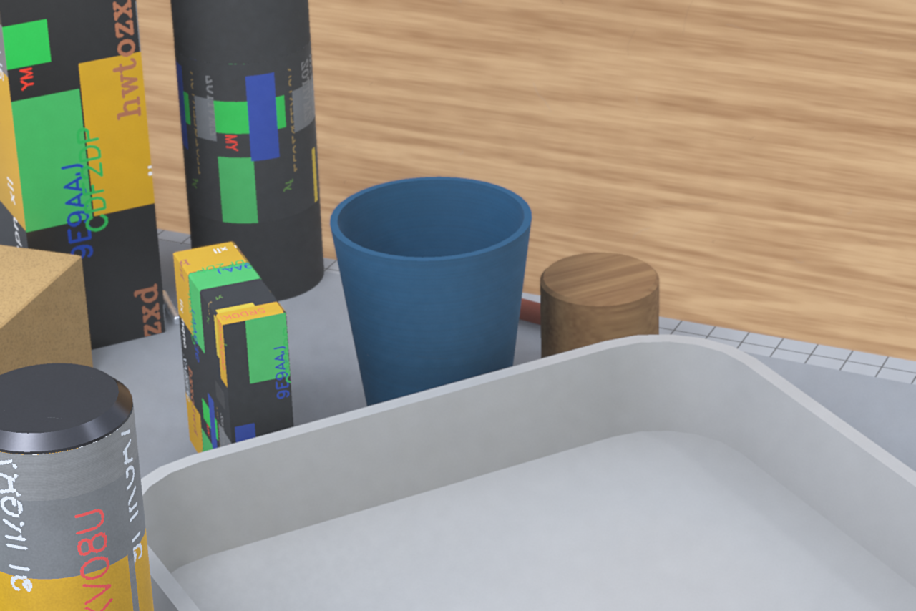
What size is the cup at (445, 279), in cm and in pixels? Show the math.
Real size ≈ 7.2 cm
Opposite edges: (346, 300), (525, 264)
Size in the image = √((525 − 346)² + (300 − 264)²) = 183 px
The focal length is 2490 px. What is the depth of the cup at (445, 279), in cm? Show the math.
Distance = focal length × real size / size in the image = 2490 × 7.2 / 183 = 98.0 cm
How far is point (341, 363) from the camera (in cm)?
106.3
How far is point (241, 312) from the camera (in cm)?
91.9
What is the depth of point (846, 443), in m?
0.909
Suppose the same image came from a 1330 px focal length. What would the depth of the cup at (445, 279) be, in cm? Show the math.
Distance = focal length × real size / size in the image = 1330 × 7.2 / 183 = 52.3 cm
